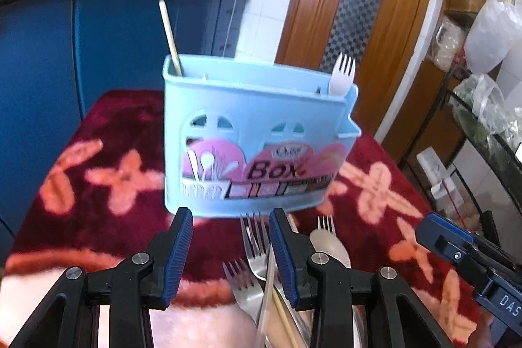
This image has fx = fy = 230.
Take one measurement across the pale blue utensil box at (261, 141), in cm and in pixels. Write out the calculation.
Physical span ≈ 15.2 cm
Edge pixels: (261, 63), (261, 213)
Span in the image = 213 − 63 = 150 px
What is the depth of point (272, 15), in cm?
133.9
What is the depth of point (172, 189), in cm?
21.2
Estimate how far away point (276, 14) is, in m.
1.326
